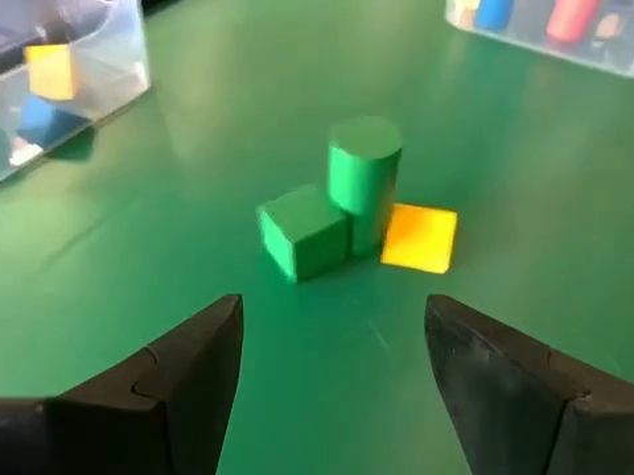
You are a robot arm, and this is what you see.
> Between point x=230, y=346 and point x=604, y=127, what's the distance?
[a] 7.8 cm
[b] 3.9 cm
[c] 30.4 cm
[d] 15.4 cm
[c]
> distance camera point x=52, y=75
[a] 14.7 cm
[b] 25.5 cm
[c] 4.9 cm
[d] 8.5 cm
[b]
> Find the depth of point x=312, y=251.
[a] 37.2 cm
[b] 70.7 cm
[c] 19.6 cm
[c]
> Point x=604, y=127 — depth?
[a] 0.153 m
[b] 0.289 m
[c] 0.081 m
[b]
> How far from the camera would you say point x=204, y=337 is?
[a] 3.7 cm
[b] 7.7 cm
[b]
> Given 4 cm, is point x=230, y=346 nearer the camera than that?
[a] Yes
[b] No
[b]
